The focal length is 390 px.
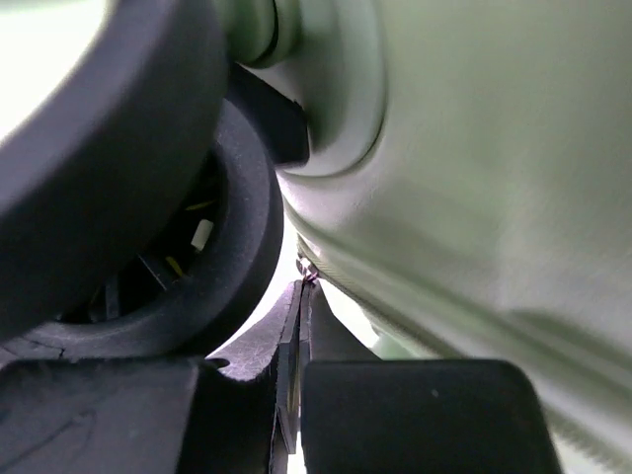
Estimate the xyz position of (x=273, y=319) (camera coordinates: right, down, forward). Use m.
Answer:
(-0.012, 0.022, 0.107)

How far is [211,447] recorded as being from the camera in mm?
39

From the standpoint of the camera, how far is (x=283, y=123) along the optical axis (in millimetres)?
134

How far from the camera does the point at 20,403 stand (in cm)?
3.4

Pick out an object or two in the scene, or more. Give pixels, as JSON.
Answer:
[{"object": "luggage", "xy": [474, 148]}]

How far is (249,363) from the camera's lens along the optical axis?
77mm

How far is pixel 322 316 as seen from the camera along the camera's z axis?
10.9cm

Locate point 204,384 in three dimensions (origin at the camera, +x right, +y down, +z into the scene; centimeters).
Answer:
(-1.0, 1.4, 3.6)

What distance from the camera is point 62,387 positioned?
0.04m

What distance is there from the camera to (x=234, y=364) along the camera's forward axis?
0.250 feet

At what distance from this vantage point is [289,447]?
0.244 feet

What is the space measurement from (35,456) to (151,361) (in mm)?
11

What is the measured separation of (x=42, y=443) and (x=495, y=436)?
0.04 meters
